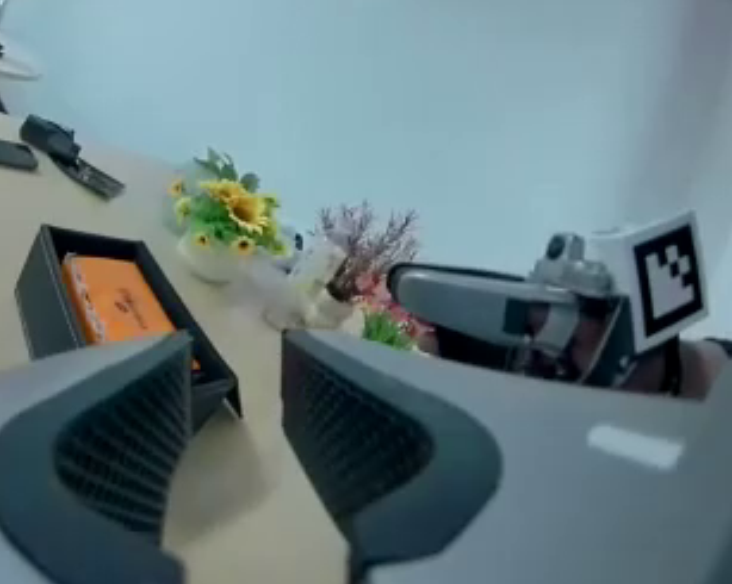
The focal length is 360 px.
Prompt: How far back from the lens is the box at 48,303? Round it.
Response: The depth is 9 inches.

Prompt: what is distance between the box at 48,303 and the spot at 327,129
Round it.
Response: Roughly 41 inches.

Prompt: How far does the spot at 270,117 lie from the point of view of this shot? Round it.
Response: I'd say 45 inches.

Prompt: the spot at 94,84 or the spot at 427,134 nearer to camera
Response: That would be the spot at 427,134.

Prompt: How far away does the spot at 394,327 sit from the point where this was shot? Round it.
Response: Roughly 24 inches from the viewpoint.

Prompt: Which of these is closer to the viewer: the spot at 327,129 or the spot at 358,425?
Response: It looks like the spot at 358,425 is nearer.

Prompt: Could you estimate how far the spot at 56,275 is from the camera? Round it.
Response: The camera is 9 inches from the spot at 56,275.

